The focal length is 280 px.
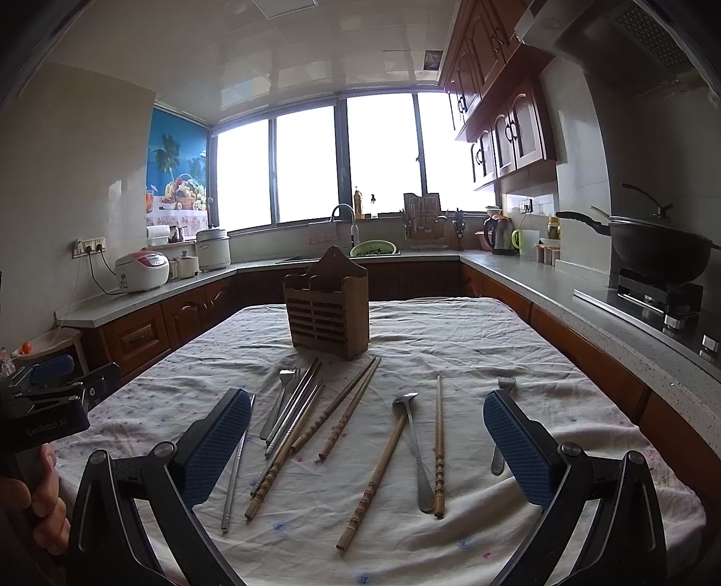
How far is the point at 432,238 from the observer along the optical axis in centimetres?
186.9

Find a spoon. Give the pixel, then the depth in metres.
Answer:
[423, 481], 0.207 metres

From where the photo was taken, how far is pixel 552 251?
1020 millimetres

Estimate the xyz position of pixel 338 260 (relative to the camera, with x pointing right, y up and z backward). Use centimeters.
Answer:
(-5.0, 8.9, -50.0)

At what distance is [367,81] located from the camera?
1.758m

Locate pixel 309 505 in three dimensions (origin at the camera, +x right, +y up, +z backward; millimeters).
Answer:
(-47, -163, -186)

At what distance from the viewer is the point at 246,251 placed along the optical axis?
7.426ft

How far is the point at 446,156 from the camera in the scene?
6.638 ft

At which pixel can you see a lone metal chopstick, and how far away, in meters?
[236,469], 0.221 meters

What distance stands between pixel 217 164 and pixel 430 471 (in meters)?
3.004

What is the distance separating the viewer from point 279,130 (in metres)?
2.117

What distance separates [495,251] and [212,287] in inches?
67.04

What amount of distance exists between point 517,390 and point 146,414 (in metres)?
0.523

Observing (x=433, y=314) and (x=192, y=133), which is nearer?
(x=433, y=314)

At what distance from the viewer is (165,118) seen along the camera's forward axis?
1.403m

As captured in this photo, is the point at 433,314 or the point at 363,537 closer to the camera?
the point at 363,537

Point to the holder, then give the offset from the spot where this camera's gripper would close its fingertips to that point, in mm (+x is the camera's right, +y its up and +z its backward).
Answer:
[328, 311], offset (-64, 33, -328)

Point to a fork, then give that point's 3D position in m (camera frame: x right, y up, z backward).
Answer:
(278,401), at (-0.116, -0.122, -0.340)

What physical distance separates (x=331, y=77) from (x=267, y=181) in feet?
3.636

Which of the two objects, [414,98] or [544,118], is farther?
[414,98]

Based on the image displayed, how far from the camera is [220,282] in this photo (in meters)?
1.526
